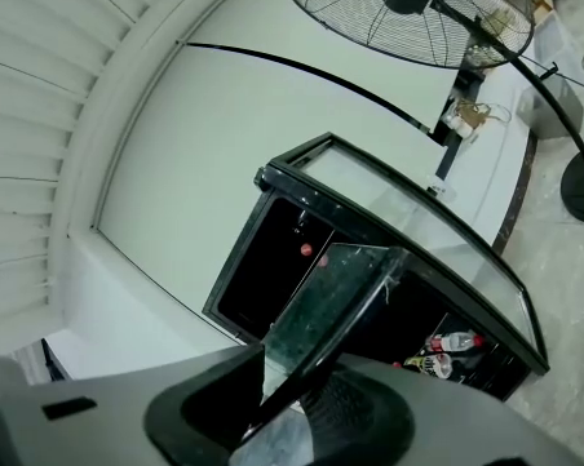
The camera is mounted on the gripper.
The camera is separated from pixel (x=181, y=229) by 117 centimeters.
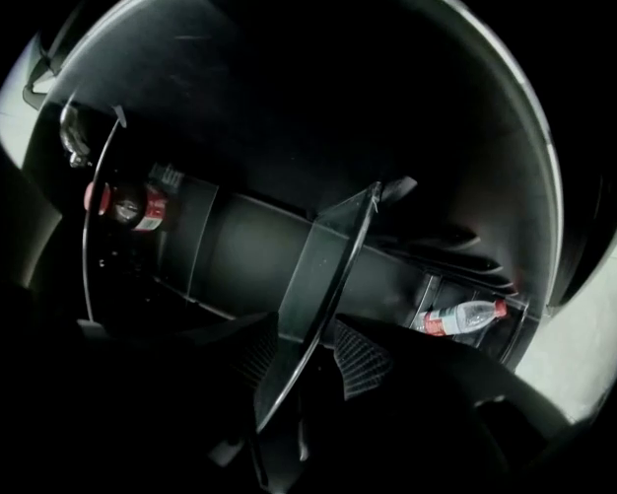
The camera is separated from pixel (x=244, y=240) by 30 centimeters.
